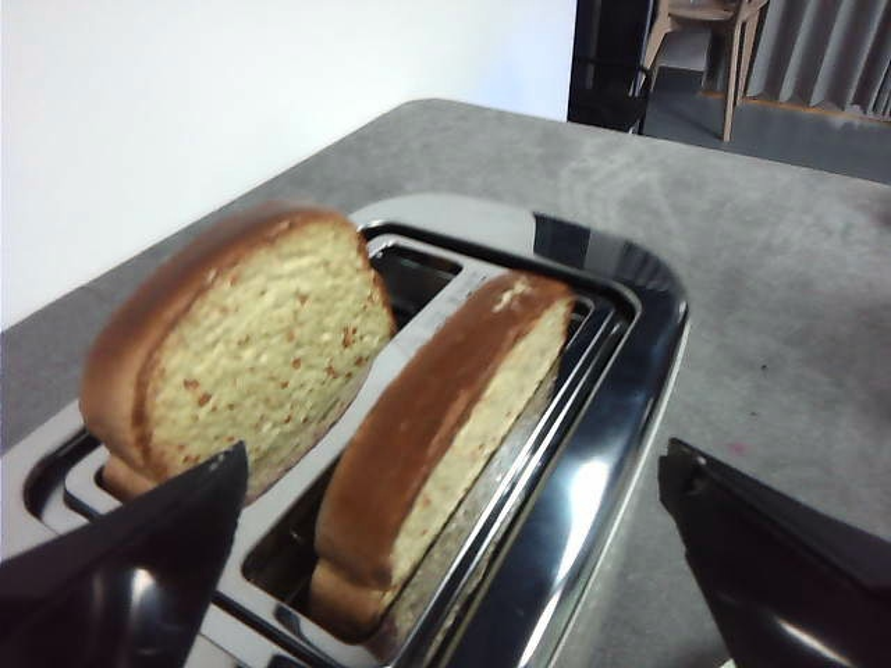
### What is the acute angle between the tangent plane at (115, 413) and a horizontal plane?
63°

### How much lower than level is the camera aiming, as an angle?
40°

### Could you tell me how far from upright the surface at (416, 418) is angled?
71°

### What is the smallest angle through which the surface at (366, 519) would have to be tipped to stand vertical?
33°

